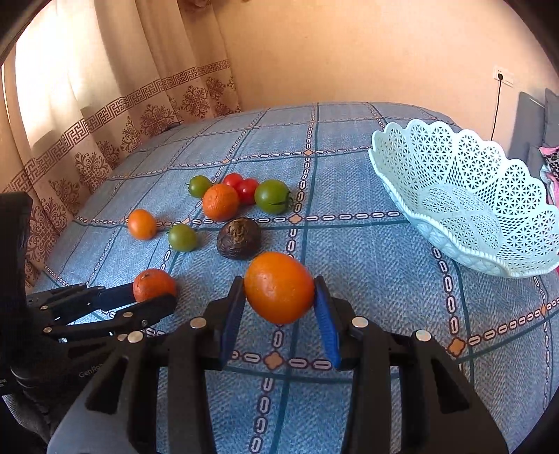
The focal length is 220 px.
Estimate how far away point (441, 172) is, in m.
0.190
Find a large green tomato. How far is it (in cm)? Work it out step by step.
Position in the image: (272, 192)
Edge pixels: (269, 213), (273, 179)
Size in pixels = sqrt((273 - 269)**2 + (213 - 179)**2) = 34 px
Physical size ~ 3.2 cm
Distance = focal length * physical size / size in pixels = 220 * 3.2 / 34 = 20.7 cm
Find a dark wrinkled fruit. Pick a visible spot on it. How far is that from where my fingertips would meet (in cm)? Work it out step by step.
Where the fingertips would meet: at (278, 288), depth ~ 12.9 cm
Dark wrinkled fruit: at (239, 235), depth ~ 17.4 cm
Forward = object depth - fingertip depth = 17.4 - 12.9 = 4.5 cm
Right of the fingertips ~ -3.1 cm
Down from the fingertips ~ -3.1 cm
Straight-line distance = sqrt(forward**2 + right**2 + down**2) = sqrt(4.5**2 + (-3.1)**2 + (-3.1)**2) = 6.3 cm
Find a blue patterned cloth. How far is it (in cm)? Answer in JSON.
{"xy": [280, 397], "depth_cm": 10.2}
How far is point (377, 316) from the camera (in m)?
0.126
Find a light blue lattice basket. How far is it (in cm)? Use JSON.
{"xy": [435, 192], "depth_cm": 17.9}
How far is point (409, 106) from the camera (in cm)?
37.5
